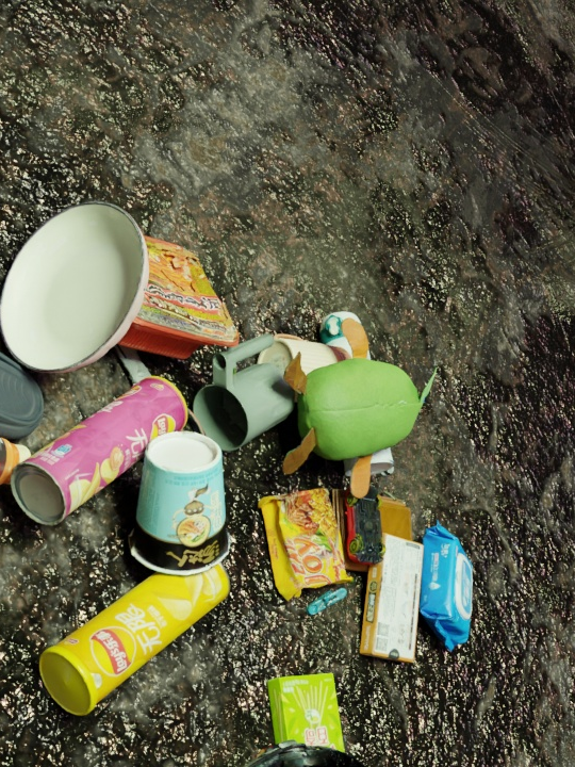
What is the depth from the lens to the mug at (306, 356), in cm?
128.7
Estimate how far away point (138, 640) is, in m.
0.954
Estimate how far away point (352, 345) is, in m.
1.298
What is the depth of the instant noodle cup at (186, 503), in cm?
102.2
